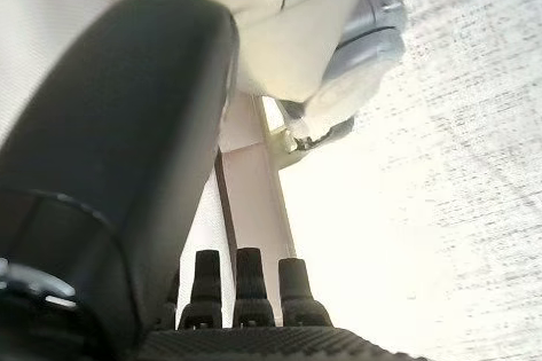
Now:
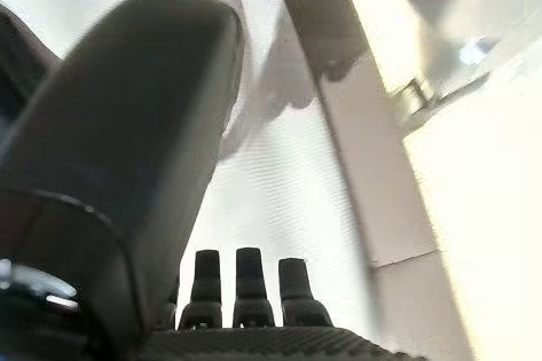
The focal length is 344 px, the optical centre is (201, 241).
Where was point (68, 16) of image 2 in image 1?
out of view
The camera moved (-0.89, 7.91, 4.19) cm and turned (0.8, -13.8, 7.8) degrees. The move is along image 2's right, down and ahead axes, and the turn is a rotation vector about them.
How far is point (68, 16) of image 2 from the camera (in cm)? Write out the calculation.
Same point in image 1: out of view, so can't triangulate
Depth: about 32.7 cm
